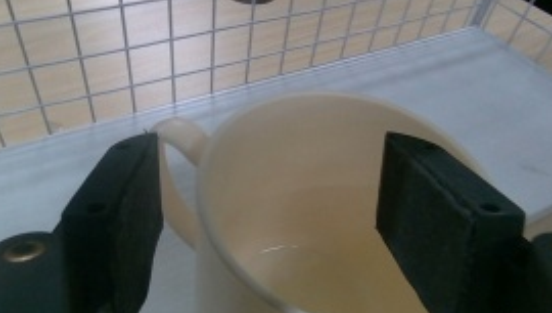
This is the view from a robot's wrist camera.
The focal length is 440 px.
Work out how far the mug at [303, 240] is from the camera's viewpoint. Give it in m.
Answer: approx. 0.196 m
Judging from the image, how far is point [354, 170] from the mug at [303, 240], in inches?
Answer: approx. 1.7 in
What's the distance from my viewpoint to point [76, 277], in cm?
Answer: approx. 6.8 cm
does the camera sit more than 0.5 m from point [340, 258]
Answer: no
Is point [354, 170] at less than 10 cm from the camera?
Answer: no
